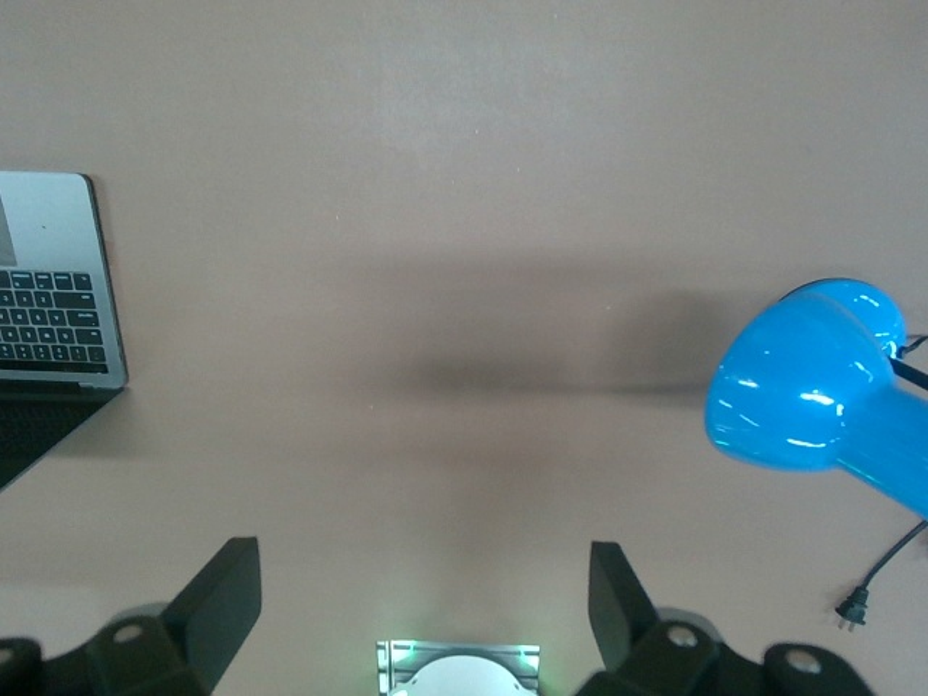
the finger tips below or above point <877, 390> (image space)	below
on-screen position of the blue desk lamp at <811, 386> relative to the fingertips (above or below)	above
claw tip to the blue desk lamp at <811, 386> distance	24 cm
